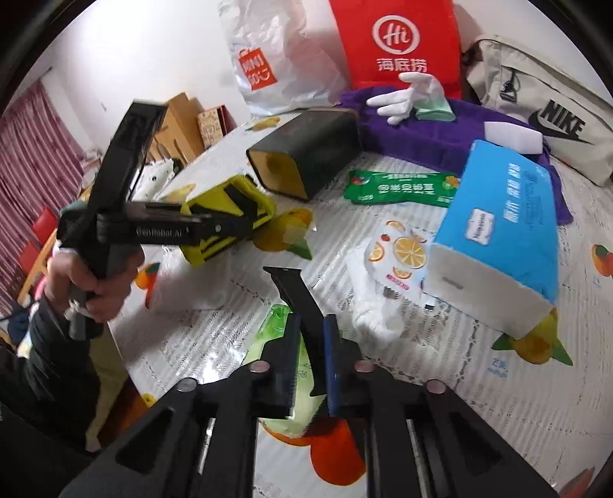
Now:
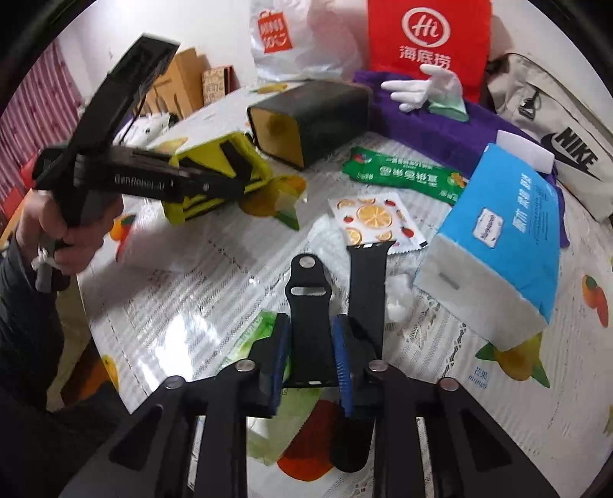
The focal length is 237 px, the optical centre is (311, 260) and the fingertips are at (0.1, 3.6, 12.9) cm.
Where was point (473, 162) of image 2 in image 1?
[463, 163]
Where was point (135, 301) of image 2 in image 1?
[169, 342]
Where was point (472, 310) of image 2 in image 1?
[480, 306]
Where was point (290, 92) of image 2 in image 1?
[283, 128]
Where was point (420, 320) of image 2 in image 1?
[433, 323]
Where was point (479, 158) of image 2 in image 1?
[467, 158]
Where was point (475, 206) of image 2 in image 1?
[465, 208]
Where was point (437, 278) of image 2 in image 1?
[442, 282]
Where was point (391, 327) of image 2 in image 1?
[407, 334]
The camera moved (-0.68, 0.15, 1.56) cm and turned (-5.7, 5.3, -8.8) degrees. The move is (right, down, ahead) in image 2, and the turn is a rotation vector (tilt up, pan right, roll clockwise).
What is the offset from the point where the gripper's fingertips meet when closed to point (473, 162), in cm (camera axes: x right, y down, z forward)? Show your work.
Same point in image 1: (463, 163)
Lens distortion: too large to triangulate
Estimated depth ≈ 18.6 cm
Right of the camera ≈ 16.7 cm
Down from the camera ≈ -10.1 cm
From the fingertips = (right, down, depth) - fingertips = (16.7, -10.1, 18.6) - (0.1, 3.6, 12.9) = (16.6, -13.7, 5.7) cm
Would the fingertips close on that exact spot? no
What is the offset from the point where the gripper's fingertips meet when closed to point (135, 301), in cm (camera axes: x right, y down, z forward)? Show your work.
Same point in image 1: (169, 342)
Lens distortion: too large to triangulate
Estimated depth ≈ 15.8 cm
Right of the camera ≈ -15.0 cm
Down from the camera ≈ 3.5 cm
From the fingertips = (right, down, depth) - fingertips = (-15.0, 3.5, 15.8) - (0.1, 3.6, 12.9) = (-15.1, -0.1, 2.9) cm
Would the fingertips close on that exact spot? no
